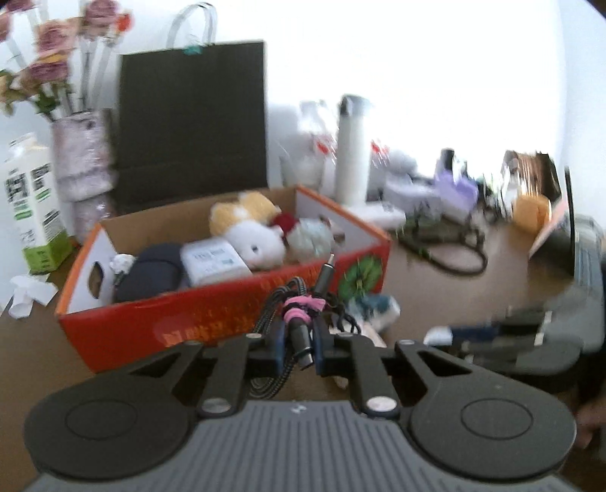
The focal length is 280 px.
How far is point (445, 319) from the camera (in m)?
0.28
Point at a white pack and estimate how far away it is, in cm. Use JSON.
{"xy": [214, 261], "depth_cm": 29.5}
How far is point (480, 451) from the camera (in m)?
0.04
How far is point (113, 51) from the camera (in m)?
0.34
